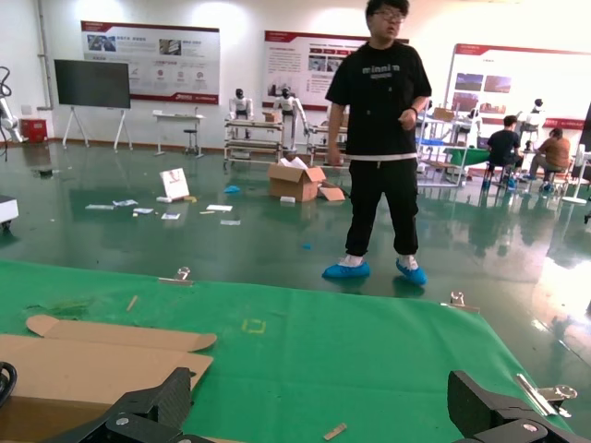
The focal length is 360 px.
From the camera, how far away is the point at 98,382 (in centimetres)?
43.2

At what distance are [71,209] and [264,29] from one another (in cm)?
545.0

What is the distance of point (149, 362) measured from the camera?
0.51 m

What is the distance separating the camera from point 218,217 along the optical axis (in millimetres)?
3632

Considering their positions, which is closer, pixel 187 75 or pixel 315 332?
pixel 315 332

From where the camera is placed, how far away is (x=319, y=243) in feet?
10.40

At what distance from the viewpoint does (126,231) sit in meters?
3.06

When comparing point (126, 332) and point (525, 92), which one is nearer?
point (126, 332)

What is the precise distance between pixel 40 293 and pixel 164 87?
770.0cm

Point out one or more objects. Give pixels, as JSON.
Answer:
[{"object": "person", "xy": [378, 137]}]

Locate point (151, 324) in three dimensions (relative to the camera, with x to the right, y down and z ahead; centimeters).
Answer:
(-24.7, 17.1, 61.2)

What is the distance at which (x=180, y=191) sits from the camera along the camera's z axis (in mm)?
4023

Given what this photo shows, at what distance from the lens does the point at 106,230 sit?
9.891 feet

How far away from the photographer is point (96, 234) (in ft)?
9.53

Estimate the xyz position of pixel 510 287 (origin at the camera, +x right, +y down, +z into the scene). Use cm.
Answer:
(155.6, 46.6, 262.6)

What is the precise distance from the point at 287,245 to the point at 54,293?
94.94 inches

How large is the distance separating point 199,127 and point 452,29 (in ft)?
17.66
